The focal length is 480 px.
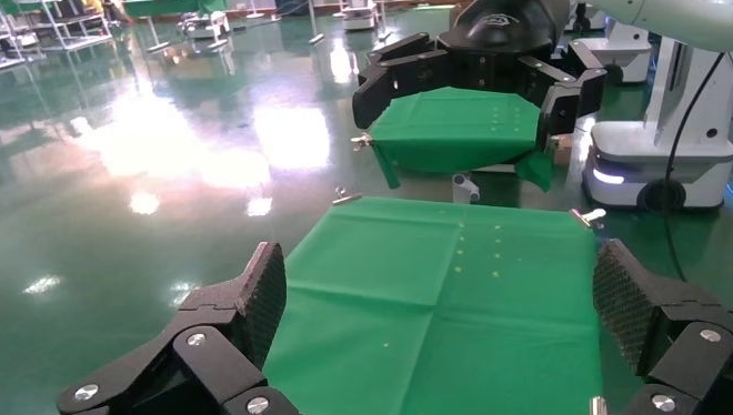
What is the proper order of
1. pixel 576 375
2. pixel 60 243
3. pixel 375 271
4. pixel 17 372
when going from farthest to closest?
pixel 60 243 → pixel 17 372 → pixel 375 271 → pixel 576 375

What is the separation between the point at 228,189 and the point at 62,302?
94.4cm

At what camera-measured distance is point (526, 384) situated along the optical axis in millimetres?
619

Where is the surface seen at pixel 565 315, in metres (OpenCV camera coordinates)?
(0.310, 0.168, 0.719)

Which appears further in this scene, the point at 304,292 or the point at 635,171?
the point at 635,171

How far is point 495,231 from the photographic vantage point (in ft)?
3.036

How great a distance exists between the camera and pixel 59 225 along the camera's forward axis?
7.891ft

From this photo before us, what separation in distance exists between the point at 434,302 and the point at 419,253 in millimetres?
133

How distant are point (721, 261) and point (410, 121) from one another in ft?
4.082

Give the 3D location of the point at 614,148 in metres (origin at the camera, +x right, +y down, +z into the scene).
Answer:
(0.978, -0.235, 1.832)

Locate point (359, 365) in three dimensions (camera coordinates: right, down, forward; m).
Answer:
(-0.009, 0.224, 0.675)

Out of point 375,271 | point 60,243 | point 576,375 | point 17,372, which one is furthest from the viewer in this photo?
point 60,243

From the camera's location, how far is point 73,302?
1895 millimetres

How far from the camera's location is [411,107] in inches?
61.19

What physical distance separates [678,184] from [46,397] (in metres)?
2.326

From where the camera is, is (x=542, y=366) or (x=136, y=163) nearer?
(x=542, y=366)

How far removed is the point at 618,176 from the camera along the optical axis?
186.1 centimetres

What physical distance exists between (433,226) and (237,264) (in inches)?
50.45

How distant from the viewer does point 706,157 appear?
168.7cm

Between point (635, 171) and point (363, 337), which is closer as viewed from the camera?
point (363, 337)

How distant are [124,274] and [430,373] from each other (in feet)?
5.709

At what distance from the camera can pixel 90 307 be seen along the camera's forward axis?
6.109 feet

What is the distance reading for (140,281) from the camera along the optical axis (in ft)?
6.507
